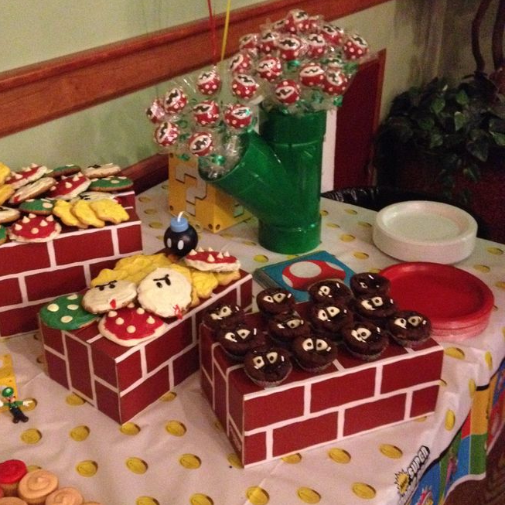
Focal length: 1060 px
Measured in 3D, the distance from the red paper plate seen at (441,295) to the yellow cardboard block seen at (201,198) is 0.55m.
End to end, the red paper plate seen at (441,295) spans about 0.21m.
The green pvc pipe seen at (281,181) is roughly 0.23m across.
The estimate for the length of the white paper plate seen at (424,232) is 0.21m.
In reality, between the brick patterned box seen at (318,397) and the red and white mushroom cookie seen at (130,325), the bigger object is the brick patterned box.
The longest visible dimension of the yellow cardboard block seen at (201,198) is 0.18m.
